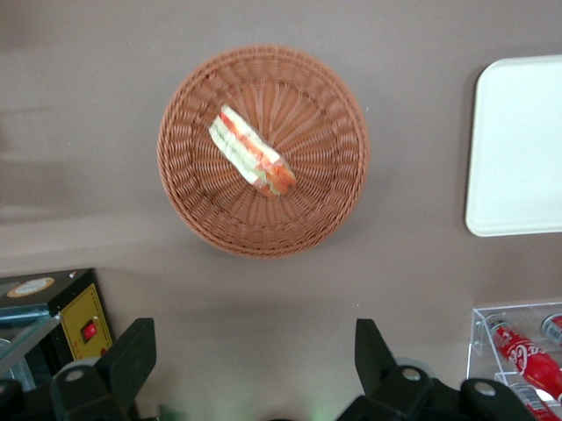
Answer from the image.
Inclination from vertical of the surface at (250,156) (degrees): 46
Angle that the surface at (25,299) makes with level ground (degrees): 89
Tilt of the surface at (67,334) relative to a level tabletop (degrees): 90
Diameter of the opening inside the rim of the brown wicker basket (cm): 27.3
